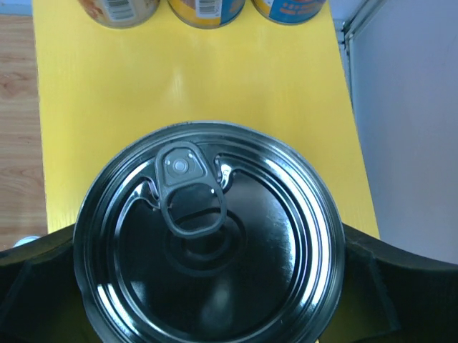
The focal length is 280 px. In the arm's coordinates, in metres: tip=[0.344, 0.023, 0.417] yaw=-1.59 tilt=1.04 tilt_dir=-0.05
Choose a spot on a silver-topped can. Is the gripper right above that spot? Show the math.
Silver-topped can: at (207, 236)
Spot straight below the gripper: (214, 206)
Error right in the image ~ -0.004 m
Error up in the image ~ -0.012 m
Image right, in the arm's axes = (cos(yaw), sin(yaw)) = (cos(-1.59), sin(-1.59)) = (-0.019, -1.000)
Image up, in the arm's axes = (-sin(yaw), cos(yaw)) = (1.000, -0.019)
Move = error right * image right + error up * image up = -0.004 * (-0.019, -1.000) + (-0.012) * (1.000, -0.019) = (-0.012, 0.004) m
New position = tip + move = (0.344, 0.023) + (-0.012, 0.004) = (0.332, 0.027) m
Distance to move = sqrt((-0.012)**2 + 0.004**2) = 0.013 m
Lined up (within 0.02 m)? 0.013 < 0.02, so yes
